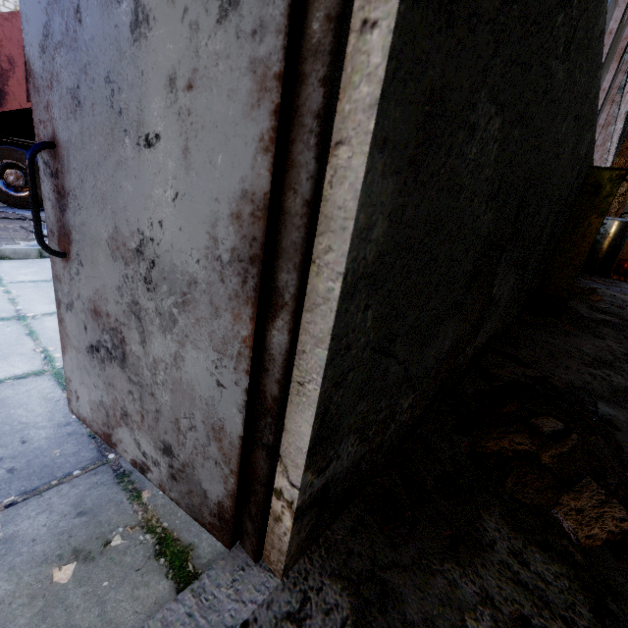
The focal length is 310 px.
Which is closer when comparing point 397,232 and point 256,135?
point 256,135

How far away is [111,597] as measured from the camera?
1061 mm

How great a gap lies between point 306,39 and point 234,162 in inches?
11.5

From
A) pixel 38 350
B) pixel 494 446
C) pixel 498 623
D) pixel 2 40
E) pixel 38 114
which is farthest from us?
pixel 2 40

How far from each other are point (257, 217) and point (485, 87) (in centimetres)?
82

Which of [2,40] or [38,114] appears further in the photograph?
[2,40]

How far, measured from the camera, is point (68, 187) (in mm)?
1183

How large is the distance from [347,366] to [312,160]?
0.55m

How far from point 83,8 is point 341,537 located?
200 cm

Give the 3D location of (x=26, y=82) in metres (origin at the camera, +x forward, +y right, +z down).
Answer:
(6.20, -5.67, -4.57)

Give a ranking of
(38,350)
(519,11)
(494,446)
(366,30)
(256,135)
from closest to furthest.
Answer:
(366,30)
(256,135)
(519,11)
(494,446)
(38,350)

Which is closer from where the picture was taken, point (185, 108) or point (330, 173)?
point (330, 173)

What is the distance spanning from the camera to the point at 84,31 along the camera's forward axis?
0.94m

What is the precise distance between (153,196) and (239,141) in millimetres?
372

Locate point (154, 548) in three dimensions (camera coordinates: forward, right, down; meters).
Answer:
(1.22, -0.62, 0.91)

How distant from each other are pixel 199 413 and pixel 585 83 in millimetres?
3208

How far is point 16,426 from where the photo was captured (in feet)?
5.38

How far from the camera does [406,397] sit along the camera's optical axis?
4.98 ft

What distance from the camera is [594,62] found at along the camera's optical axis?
85.2 inches

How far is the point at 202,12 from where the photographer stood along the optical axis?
721 millimetres

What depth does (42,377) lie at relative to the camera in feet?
6.64

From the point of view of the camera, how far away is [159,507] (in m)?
1.37

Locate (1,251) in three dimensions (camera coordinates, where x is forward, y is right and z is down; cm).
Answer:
(389, -388, -77)
